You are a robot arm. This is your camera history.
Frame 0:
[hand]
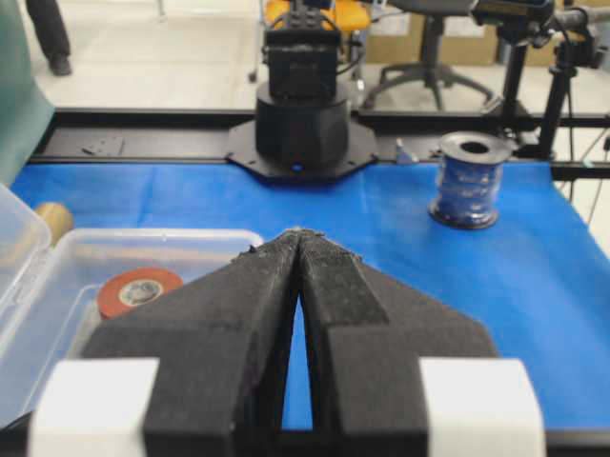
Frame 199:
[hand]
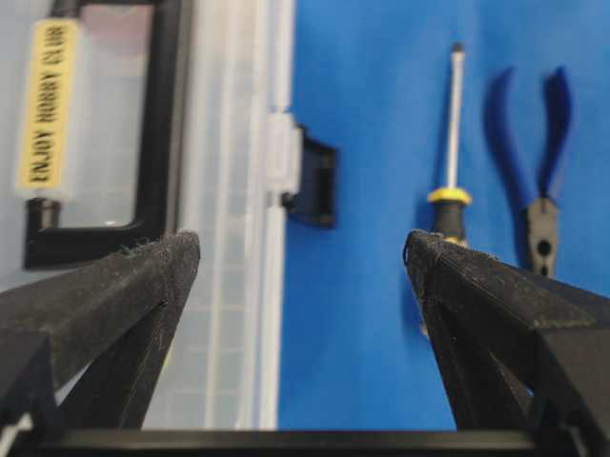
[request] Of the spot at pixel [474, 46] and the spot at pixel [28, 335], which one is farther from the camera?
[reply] My answer is the spot at pixel [474, 46].
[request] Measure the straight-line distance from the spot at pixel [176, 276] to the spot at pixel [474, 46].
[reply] Around 307 mm.
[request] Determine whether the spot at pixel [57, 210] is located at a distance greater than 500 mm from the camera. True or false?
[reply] false
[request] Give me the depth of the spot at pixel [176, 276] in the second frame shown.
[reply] Somewhere near 148 mm.
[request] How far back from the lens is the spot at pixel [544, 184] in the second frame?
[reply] The spot at pixel [544, 184] in the second frame sits about 369 mm away.
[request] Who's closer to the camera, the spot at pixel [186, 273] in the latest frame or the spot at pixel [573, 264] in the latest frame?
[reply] The spot at pixel [186, 273] in the latest frame.
